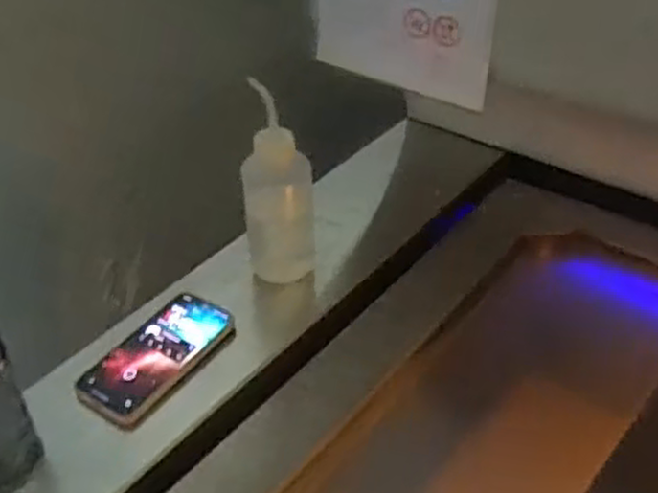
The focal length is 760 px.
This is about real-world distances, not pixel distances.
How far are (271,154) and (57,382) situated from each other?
0.30 m

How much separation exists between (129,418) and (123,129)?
79.9cm

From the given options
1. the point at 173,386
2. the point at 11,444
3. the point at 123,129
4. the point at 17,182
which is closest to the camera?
the point at 11,444

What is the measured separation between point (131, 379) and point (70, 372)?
0.199 ft

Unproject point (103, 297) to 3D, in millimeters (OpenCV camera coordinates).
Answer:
(-439, 99, 1464)

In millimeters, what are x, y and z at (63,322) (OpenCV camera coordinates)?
(-497, 142, 1402)

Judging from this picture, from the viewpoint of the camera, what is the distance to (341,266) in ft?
3.70

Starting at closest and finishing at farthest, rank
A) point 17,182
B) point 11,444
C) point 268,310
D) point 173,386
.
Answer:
1. point 11,444
2. point 173,386
3. point 268,310
4. point 17,182

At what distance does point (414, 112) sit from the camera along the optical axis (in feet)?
3.56

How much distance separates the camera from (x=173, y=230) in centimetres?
152.9

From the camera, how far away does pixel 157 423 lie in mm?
730

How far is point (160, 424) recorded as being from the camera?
0.73 metres

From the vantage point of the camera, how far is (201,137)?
4.899 ft

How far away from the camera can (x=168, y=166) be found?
147.2cm

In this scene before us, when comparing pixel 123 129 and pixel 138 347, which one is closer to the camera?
pixel 138 347

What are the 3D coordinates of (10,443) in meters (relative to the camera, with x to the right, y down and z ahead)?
(-0.270, 0.167, 0.631)

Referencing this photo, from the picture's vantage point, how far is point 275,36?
1.52 m

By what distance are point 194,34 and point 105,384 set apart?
86.6cm

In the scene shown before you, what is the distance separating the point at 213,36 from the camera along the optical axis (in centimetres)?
143.1

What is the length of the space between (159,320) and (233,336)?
76 mm

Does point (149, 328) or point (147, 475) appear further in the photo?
point (149, 328)

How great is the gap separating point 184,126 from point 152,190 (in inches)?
5.46

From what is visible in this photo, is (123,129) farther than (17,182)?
Yes
